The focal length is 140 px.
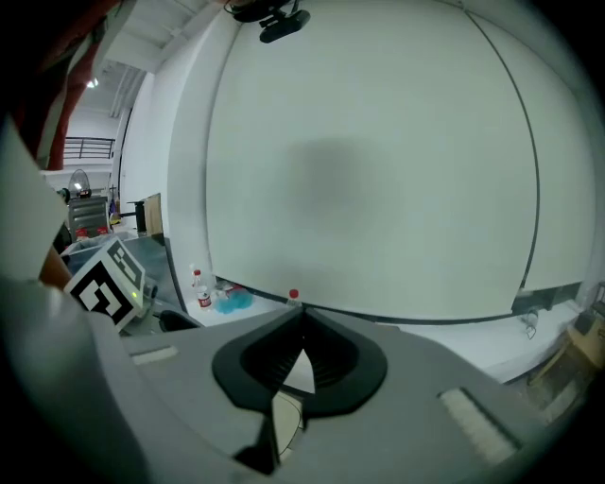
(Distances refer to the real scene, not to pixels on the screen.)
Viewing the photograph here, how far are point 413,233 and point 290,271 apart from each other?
475mm

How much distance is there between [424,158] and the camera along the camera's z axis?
1.086 ft

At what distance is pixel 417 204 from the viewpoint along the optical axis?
0.373 metres

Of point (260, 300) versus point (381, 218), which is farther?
point (260, 300)

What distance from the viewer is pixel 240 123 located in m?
0.516

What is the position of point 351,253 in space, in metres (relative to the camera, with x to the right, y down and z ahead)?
(0.166, 0.052, 0.480)

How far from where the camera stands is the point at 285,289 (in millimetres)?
605

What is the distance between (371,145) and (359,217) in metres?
0.242

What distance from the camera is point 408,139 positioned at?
13.17 inches

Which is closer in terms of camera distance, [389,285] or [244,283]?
[389,285]

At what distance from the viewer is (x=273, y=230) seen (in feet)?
1.855

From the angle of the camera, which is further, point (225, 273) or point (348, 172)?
point (225, 273)

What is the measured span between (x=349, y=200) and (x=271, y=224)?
12.16 inches

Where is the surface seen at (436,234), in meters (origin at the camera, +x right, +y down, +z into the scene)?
(0.435, -0.013, 0.367)

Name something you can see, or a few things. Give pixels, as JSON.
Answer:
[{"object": "bin", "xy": [284, 417]}]

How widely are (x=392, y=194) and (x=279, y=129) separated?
0.474 m

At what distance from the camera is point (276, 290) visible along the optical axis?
2.044ft

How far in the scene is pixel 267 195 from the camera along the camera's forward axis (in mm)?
543
